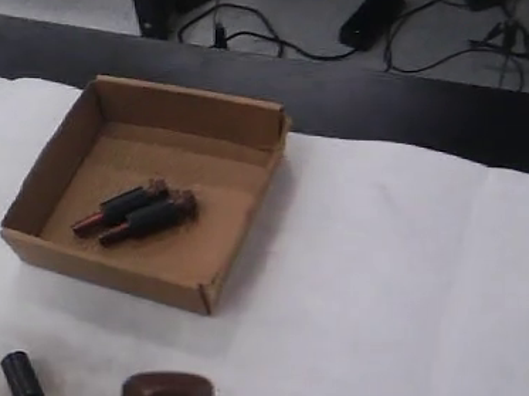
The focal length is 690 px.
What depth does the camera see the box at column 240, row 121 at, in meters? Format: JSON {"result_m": 0.508}
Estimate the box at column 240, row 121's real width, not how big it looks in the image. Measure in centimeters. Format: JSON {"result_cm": 16.3}
